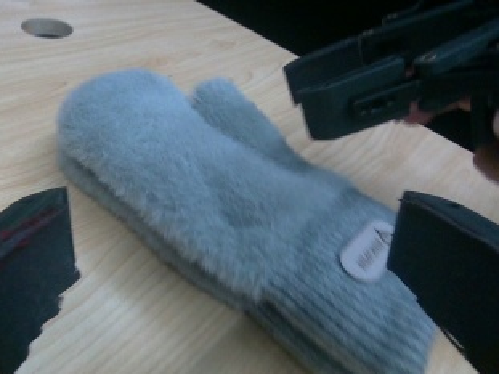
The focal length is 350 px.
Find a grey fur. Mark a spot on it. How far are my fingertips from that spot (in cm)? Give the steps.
Where the fingertips would meet: pixel (228, 215), depth ≈ 11.4 cm
Grey fur: pixel (249, 215), depth ≈ 16.4 cm
Forward = object depth - fingertip depth = 16.4 - 11.4 = 5.0 cm
Right of the fingertips ≈ 1.4 cm
Down from the fingertips ≈ 0.3 cm
Straight-line distance = sqrt(forward^2 + right^2 + down^2) = sqrt(5.0^2 + 1.4^2 + 0.3^2) = 5.2 cm
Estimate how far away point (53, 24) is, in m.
0.373
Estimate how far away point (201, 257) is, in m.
0.161
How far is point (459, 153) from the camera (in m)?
0.355
